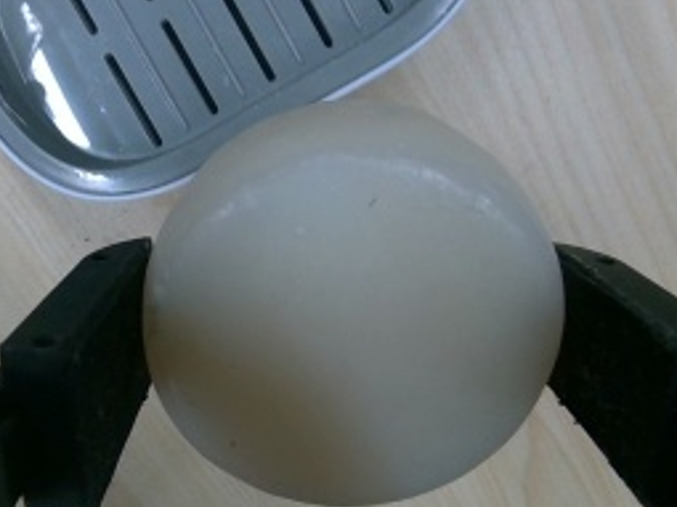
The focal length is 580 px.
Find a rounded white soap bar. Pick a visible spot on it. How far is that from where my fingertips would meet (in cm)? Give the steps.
Where the fingertips would meet: pixel (339, 274), depth ≈ 11.2 cm
Rounded white soap bar: pixel (354, 314), depth ≈ 7.9 cm
Forward = object depth - fingertip depth = 7.9 - 11.2 = -3.3 cm
Right of the fingertips ≈ -0.1 cm
Down from the fingertips ≈ 0.3 cm
Straight-line distance = sqrt(forward^2 + right^2 + down^2) = sqrt((-3.3)^2 + (-0.1)^2 + 0.3^2) = 3.3 cm
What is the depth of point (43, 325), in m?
0.071
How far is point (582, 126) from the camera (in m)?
0.192
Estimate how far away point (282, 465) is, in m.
0.087
